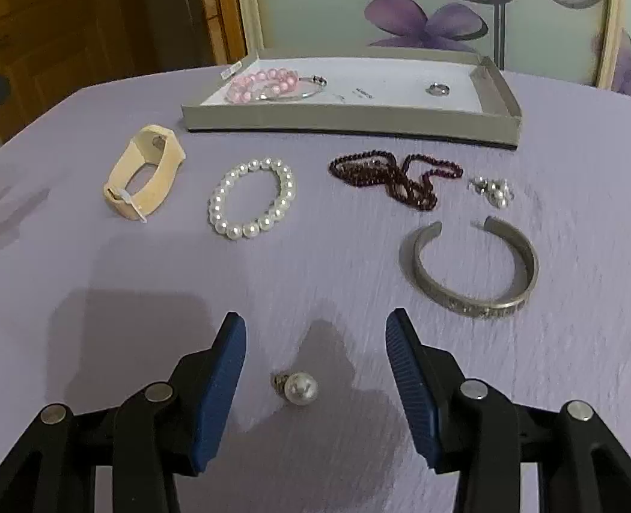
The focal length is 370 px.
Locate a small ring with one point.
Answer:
[437, 89]

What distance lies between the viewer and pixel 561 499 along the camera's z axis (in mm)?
49

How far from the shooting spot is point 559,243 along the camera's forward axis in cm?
18.3

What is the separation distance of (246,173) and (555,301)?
0.215 metres

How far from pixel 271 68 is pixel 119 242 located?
0.292m

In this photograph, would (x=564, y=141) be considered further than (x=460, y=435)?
Yes

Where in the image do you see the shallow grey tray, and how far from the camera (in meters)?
(353, 118), 0.274 meters

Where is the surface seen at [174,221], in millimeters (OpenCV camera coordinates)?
(-92, -22, 231)

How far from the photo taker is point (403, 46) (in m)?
0.692

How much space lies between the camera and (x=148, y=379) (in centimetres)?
15.1

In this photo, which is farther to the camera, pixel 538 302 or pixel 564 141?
pixel 564 141

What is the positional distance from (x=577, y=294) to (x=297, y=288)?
0.146 metres

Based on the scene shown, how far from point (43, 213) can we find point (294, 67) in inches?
13.06

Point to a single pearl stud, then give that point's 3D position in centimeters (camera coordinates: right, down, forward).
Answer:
(299,388), at (-0.6, 5.1, 13.6)

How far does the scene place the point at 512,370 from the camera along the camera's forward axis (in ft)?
0.452

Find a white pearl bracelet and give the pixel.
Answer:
[252, 196]

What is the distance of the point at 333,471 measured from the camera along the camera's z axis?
12.0cm

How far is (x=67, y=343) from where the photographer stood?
16.7 cm

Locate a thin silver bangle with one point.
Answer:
[302,89]

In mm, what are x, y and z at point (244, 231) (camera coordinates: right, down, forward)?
(-40, -14, 209)

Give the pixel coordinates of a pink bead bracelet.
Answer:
(263,82)

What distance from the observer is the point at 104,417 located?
74 millimetres

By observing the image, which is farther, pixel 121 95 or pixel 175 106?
pixel 121 95
